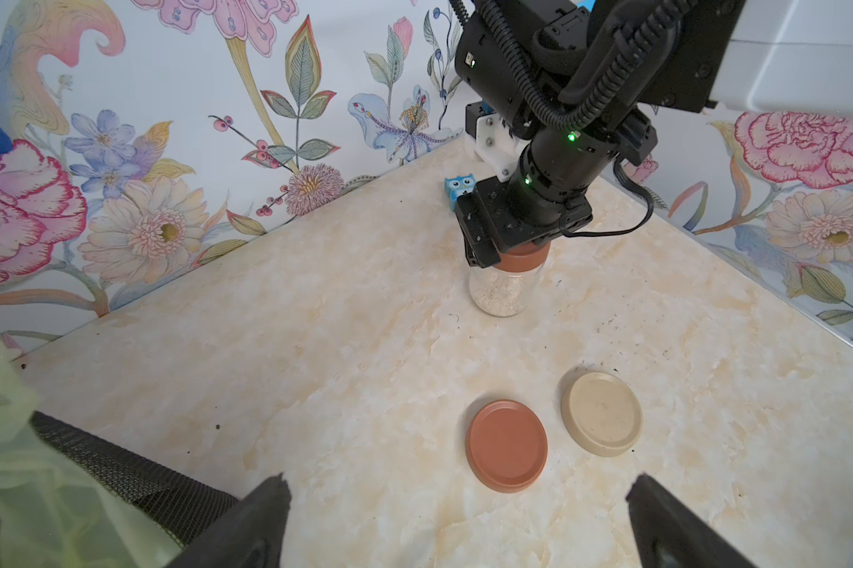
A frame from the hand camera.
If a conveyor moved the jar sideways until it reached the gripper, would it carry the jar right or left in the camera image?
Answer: left
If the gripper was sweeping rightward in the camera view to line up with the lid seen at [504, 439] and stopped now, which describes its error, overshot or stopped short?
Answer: stopped short
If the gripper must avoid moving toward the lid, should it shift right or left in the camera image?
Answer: left
